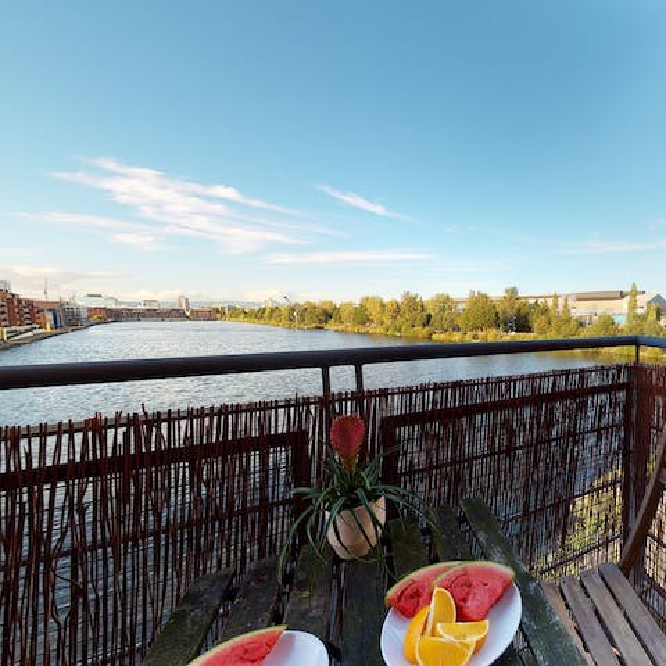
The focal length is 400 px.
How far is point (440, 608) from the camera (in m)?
0.69
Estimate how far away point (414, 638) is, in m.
0.66
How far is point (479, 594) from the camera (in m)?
0.76
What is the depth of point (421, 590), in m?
0.77
